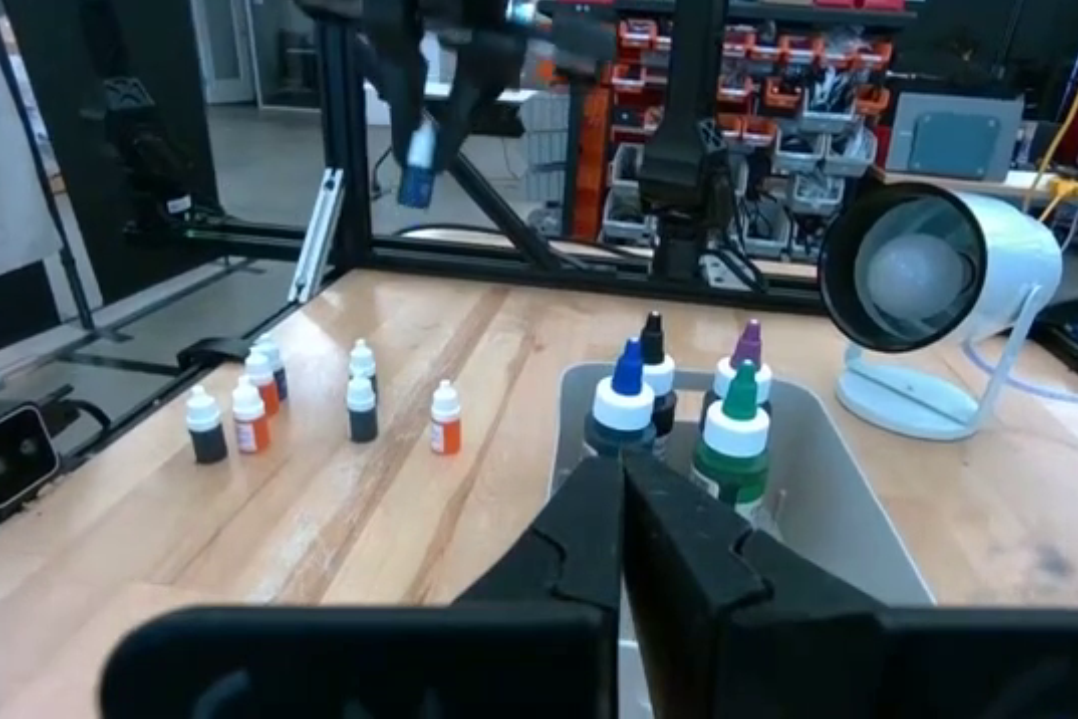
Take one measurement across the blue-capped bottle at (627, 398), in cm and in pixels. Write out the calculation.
True size ~ 2.7 cm
Edge pixels: (595, 398), (653, 398)
Apparent size = 653 - 595 = 58 px
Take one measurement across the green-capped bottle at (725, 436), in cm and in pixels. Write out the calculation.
True size ~ 2.8 cm
Edge pixels: (703, 432), (766, 444)
Apparent size = sqrt((766 - 703)**2 + (444 - 432)**2) = 64 px
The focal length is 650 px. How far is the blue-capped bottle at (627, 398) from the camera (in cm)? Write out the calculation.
Distance = focal length * true size / apparent size = 650 * 2.7 / 58 = 30.3 cm
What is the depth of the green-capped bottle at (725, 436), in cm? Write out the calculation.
Distance = focal length * true size / apparent size = 650 * 2.8 / 64 = 28.4 cm
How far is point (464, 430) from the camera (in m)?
0.45
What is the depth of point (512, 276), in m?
0.71
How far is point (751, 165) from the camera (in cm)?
212.2
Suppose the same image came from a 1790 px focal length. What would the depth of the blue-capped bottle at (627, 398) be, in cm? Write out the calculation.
Distance = focal length * true size / apparent size = 1790 * 2.7 / 58 = 83.3 cm
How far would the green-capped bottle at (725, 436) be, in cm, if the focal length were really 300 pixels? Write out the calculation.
Distance = focal length * true size / apparent size = 300 * 2.8 / 64 = 13.1 cm
